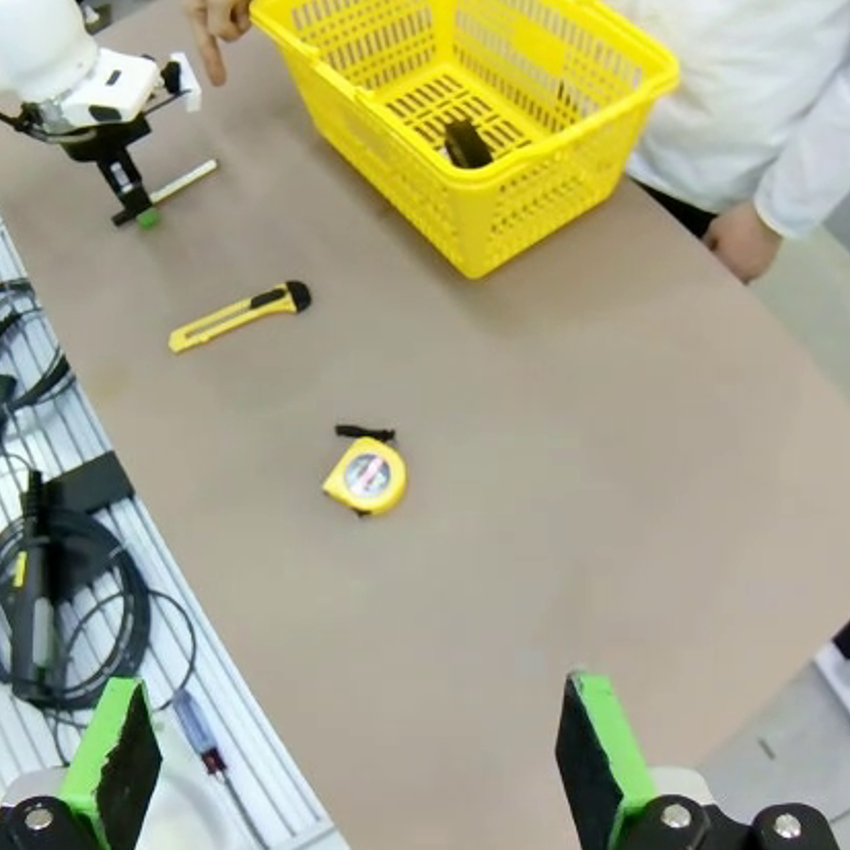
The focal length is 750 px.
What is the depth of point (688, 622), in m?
0.557
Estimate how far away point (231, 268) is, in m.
0.744
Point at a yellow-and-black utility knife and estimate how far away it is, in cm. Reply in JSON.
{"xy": [289, 299], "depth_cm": 70.6}
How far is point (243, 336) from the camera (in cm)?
71.0
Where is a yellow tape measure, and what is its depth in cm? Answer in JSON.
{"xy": [371, 480], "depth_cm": 61.6}
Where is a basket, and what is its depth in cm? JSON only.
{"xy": [402, 46], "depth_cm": 75.5}
